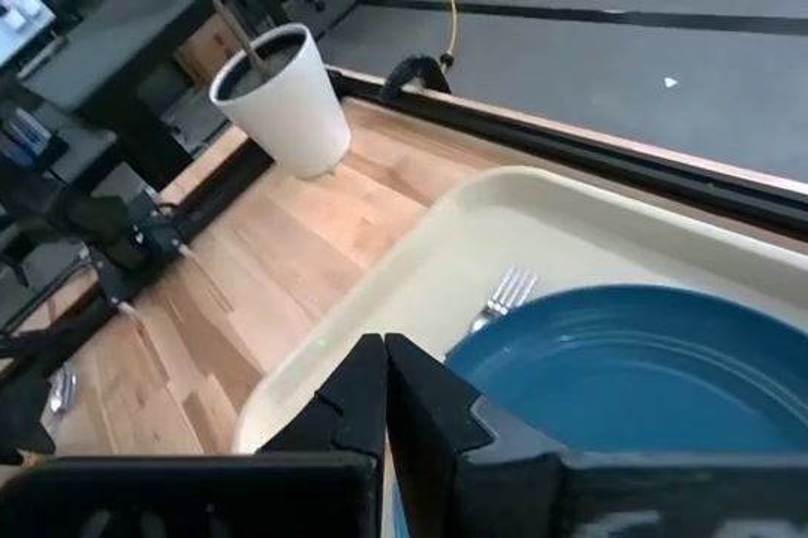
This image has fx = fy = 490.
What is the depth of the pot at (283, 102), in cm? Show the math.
Actual span ≈ 11.3 cm
Edges: (256, 140), (324, 64)
Span in the image = √((324 - 256)² + (140 - 64)²) = 102 px
Depth = focal length · actual span / span in the image = 490 · 11.3 / 102 = 54.3 cm
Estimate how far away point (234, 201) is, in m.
0.67
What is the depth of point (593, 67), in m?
1.69
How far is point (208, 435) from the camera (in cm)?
44.5
